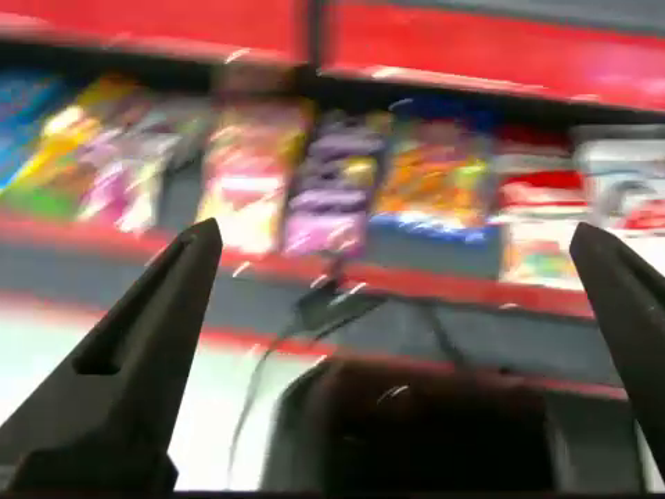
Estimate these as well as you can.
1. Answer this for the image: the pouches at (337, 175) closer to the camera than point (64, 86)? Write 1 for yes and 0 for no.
1
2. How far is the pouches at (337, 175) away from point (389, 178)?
Somewhere around 8.2 cm.
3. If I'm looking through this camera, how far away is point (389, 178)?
66.1 cm, roughly.
